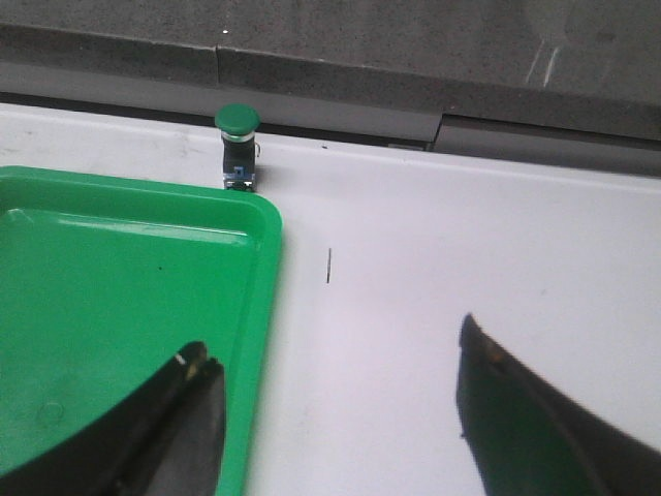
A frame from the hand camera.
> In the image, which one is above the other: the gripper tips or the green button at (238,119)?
The green button at (238,119)
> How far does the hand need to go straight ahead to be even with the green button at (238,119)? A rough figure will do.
About 0.35 meters
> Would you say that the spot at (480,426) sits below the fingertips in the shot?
Yes
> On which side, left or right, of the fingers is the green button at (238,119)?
Left
